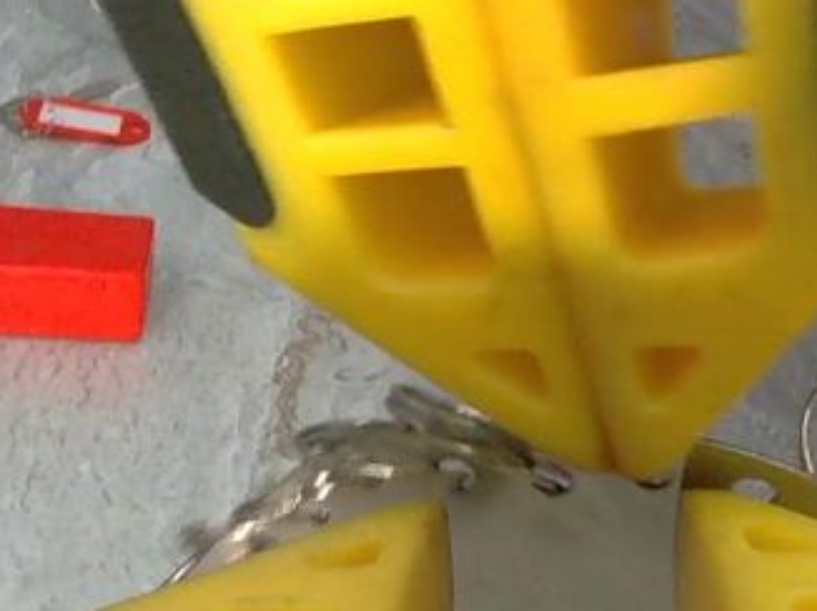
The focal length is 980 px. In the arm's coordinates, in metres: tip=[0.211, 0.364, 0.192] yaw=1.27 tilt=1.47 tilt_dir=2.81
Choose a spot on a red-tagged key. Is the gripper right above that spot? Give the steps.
Red-tagged key: at (76, 118)
Spot straight below the gripper: (565, 544)
Offset right in the picture ~ -0.156 m
Offset up in the picture ~ 0.284 m
Picture right, in the arm's axes = (cos(yaw), sin(yaw)) = (cos(1.27), sin(1.27)) = (0.296, 0.955)
Picture up, in the arm's axes = (-sin(yaw), cos(yaw)) = (-0.955, 0.296)
Move = offset right * picture right + offset up * picture up = -0.156 * (0.296, 0.955) + 0.284 * (-0.955, 0.296) = (-0.317, -0.065) m
Goal = tip + move = (0.211, 0.364) + (-0.317, -0.065) = (-0.106, 0.299) m
Length of the move = sqrt((-0.317)**2 + (-0.065)**2) = 0.324 m
Lined up (within 0.02 m)? 0.324 >= 0.02, so no
